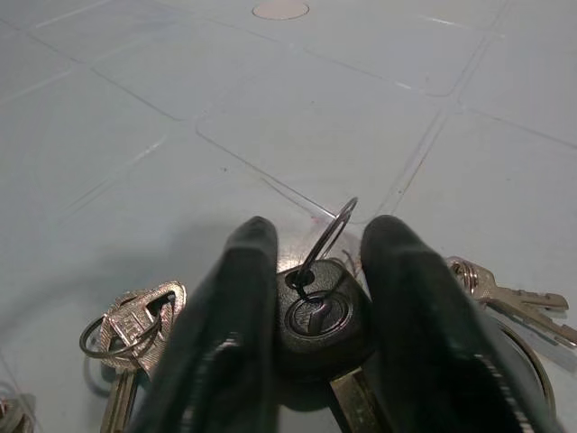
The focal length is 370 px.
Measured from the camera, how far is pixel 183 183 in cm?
14.9

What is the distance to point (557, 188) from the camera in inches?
5.45

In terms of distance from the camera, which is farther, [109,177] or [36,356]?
[109,177]

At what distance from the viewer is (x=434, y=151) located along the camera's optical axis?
6.16 inches

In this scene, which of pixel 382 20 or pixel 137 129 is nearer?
pixel 137 129

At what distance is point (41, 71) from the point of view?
0.748ft

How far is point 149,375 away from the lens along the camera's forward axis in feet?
0.302

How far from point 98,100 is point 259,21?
0.464ft

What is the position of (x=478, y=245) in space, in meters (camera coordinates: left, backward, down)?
(-0.064, -0.121, 0.011)

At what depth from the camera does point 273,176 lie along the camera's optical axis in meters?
0.149

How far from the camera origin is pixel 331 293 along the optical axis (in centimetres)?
10.1

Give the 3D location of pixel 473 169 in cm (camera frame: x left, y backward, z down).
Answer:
(-7.6, -14.7, -1.8)

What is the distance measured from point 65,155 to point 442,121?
0.571 feet

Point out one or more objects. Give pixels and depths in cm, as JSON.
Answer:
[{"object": "black-headed key", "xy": [315, 317], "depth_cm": 8.9}]

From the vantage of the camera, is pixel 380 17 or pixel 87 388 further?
pixel 380 17

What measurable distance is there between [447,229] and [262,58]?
0.536 feet

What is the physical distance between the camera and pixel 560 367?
95mm

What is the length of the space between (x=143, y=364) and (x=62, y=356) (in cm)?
2.8
